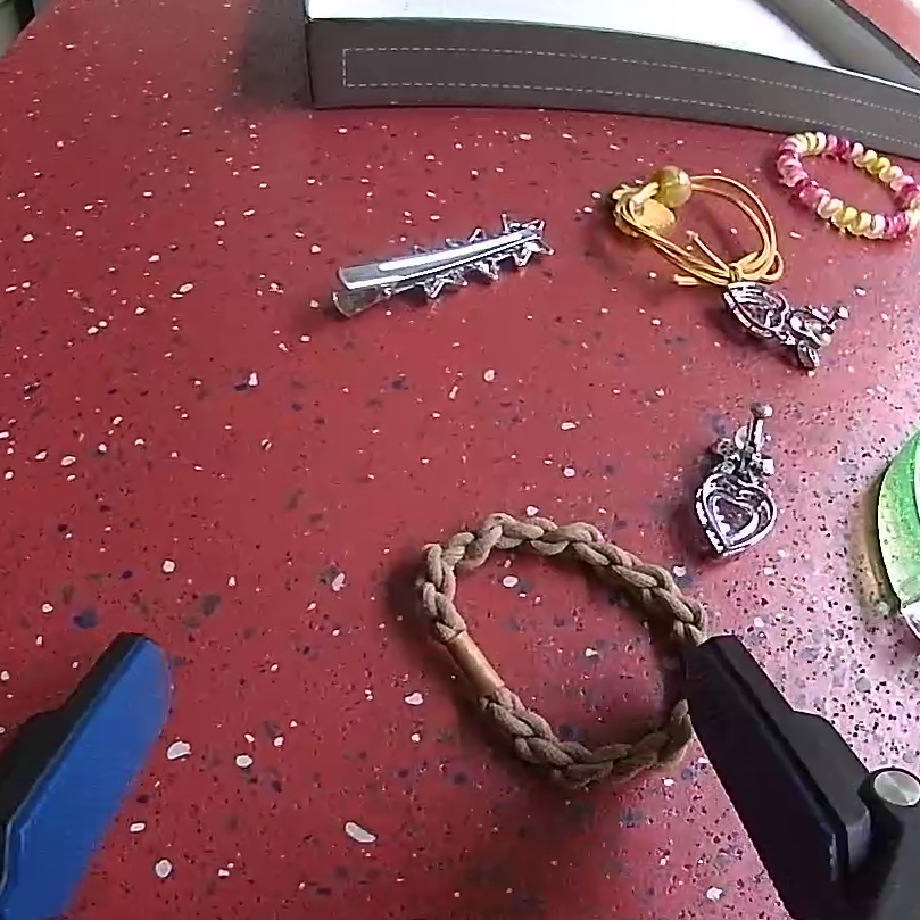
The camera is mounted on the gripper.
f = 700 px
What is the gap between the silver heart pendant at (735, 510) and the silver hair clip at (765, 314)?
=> 35 mm
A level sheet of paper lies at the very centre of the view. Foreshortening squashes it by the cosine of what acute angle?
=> 33°
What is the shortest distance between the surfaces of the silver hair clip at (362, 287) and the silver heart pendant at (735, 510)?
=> 71 mm
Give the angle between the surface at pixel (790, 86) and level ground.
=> 88°
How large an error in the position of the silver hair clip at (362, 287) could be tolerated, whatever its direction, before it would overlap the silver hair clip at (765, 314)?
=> 50 mm
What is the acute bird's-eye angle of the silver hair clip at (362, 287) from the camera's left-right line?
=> 32°
